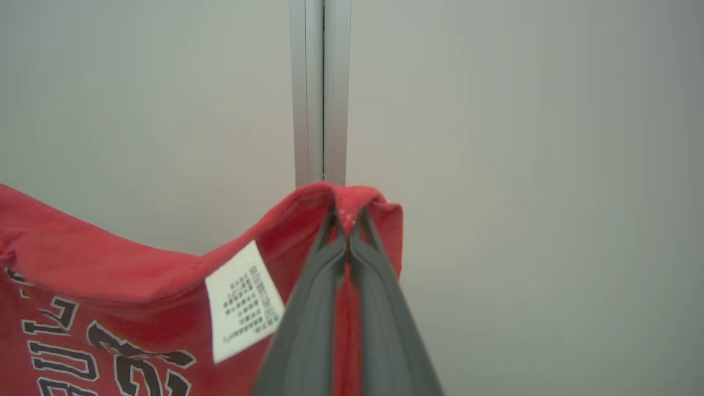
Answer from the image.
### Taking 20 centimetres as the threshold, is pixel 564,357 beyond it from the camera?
Yes

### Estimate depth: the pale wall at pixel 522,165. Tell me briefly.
Estimated at 32.7 centimetres.

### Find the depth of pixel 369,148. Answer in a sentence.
Its depth is about 35.1 centimetres.

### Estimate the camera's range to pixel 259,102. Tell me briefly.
Close to 35.2 centimetres.

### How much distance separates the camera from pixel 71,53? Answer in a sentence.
It's about 36.8 centimetres away.

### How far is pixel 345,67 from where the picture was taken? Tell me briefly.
Close to 33.2 centimetres.

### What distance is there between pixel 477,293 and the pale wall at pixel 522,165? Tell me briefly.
Roughly 19.4 centimetres in a straight line.

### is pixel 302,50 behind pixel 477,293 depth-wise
No

